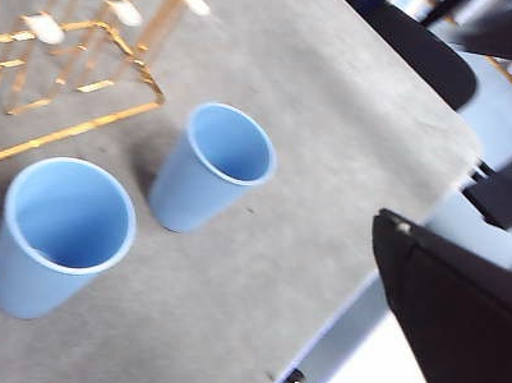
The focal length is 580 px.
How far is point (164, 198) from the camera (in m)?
0.52
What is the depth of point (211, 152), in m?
0.53
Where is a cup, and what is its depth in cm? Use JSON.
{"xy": [69, 218], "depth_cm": 42.9}
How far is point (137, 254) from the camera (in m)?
0.50
